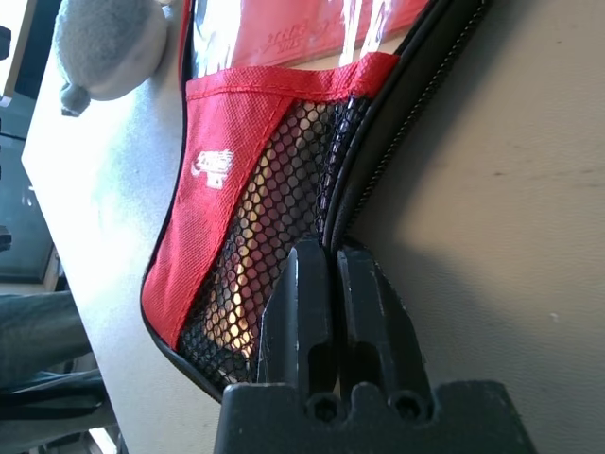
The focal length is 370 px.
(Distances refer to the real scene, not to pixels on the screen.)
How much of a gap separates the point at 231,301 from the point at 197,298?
0.071 feet

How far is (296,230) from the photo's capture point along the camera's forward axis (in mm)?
128

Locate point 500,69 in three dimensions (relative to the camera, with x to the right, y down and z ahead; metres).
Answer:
(0.059, -0.045, 0.106)

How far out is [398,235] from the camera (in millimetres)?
123

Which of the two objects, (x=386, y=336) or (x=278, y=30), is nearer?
(x=386, y=336)

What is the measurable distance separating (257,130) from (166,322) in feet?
0.296

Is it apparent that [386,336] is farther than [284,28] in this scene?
No

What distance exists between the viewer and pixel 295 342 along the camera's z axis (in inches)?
3.08

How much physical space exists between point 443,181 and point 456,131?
0.015 m

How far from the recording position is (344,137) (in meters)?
0.112

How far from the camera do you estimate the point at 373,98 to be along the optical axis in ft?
0.357

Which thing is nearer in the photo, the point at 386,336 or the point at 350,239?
the point at 386,336

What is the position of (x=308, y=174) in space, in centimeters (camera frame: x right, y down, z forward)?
(0.4, -1.8, 12.6)

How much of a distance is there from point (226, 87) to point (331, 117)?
53 millimetres

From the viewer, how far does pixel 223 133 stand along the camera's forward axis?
0.150 meters

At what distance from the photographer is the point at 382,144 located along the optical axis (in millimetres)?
110

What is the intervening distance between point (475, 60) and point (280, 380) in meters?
0.105

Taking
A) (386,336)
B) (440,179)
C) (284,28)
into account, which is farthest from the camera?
(284,28)

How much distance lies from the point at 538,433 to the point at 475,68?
0.101m

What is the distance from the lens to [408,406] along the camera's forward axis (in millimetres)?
62

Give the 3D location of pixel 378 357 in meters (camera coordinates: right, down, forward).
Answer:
(0.016, 0.026, 0.074)

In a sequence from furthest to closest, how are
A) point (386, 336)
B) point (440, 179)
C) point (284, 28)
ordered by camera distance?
1. point (284, 28)
2. point (440, 179)
3. point (386, 336)

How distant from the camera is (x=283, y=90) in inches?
5.20
